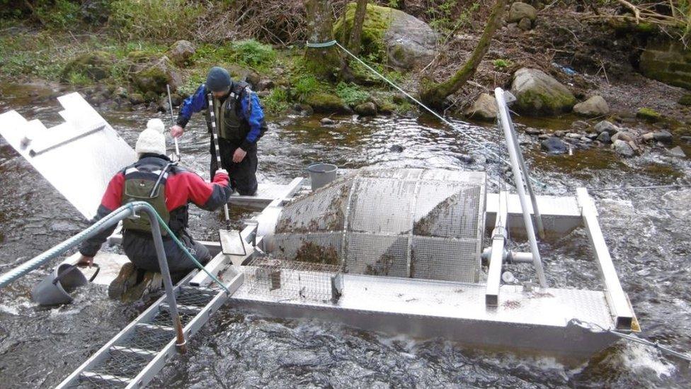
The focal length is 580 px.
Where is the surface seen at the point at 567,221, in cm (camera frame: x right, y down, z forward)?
(247, 30, 648)

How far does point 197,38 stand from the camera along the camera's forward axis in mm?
16531

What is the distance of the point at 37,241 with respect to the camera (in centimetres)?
665

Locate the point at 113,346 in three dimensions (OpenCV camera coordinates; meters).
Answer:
(-1.71, 1.12, 4.29)

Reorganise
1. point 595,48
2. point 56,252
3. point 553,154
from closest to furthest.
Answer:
point 56,252 < point 553,154 < point 595,48

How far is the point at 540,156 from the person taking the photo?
9.90 metres

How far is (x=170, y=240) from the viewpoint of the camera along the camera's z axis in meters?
4.96

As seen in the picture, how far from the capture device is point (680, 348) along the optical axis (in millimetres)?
4828

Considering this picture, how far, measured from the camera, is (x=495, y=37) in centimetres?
1606

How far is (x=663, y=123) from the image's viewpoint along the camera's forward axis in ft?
38.9

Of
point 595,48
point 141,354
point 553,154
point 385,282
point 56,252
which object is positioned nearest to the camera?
point 56,252

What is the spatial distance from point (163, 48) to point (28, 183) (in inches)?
325

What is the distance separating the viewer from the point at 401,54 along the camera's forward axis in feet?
47.7

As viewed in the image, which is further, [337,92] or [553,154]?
[337,92]

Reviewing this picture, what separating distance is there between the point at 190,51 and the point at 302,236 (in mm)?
11184

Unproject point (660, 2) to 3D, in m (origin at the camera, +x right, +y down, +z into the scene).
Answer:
(8.00, -4.88, 14.78)

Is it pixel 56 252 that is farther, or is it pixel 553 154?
pixel 553 154

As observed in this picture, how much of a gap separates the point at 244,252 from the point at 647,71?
1349 centimetres

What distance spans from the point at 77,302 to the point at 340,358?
2.54 meters

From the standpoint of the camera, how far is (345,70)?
13.5 m

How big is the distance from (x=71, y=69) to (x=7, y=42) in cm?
537

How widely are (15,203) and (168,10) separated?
35.6 feet

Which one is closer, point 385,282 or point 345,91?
point 385,282
